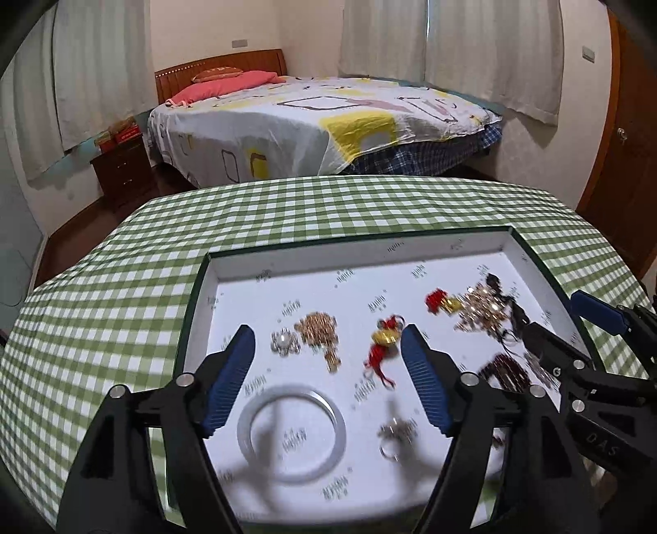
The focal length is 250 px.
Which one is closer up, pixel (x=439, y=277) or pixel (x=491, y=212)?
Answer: pixel (x=439, y=277)
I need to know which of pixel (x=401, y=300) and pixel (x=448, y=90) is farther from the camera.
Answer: pixel (x=448, y=90)
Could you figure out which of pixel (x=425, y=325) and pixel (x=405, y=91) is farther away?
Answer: pixel (x=405, y=91)
